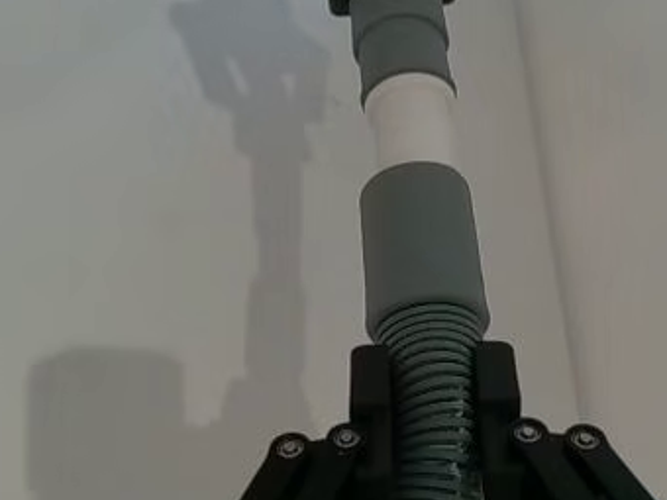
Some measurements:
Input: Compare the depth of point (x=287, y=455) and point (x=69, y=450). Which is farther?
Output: point (x=69, y=450)
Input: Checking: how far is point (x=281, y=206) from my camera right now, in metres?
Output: 0.375
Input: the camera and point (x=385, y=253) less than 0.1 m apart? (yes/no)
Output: no
